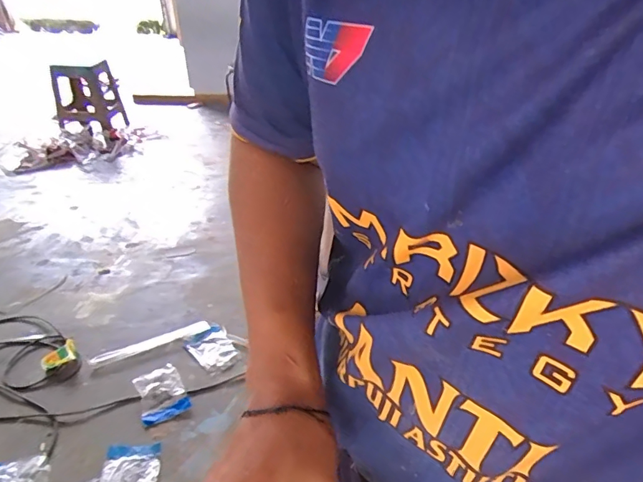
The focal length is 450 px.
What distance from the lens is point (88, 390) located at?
145.3 centimetres

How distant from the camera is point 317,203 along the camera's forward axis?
0.392m

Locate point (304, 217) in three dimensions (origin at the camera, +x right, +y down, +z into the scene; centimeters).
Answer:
(-1.3, -2.0, 37.5)

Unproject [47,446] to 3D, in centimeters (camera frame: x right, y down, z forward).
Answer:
(-74.1, 56.1, 129.6)

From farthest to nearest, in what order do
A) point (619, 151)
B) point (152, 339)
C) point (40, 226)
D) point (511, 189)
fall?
point (40, 226) → point (152, 339) → point (511, 189) → point (619, 151)

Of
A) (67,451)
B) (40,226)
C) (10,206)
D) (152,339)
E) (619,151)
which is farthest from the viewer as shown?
(10,206)

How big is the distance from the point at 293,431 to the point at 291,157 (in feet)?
0.689

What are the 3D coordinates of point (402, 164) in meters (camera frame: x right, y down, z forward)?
(0.037, -0.035, 0.202)

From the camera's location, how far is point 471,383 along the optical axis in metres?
0.218

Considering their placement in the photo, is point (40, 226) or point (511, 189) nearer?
point (511, 189)

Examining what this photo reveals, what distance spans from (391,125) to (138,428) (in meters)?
1.406

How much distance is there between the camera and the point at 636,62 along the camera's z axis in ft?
0.434

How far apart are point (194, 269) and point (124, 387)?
619 mm

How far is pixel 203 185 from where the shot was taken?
274.8 cm

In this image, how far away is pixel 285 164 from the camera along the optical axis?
37.5cm

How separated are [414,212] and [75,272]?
6.623ft

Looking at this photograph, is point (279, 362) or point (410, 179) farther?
point (279, 362)

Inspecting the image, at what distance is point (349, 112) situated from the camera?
0.214m

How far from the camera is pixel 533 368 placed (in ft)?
0.623

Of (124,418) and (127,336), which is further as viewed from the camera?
(127,336)

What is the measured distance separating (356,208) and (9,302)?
1.922 meters

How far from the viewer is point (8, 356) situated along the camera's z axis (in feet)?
5.099

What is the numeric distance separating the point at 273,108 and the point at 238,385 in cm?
121.3
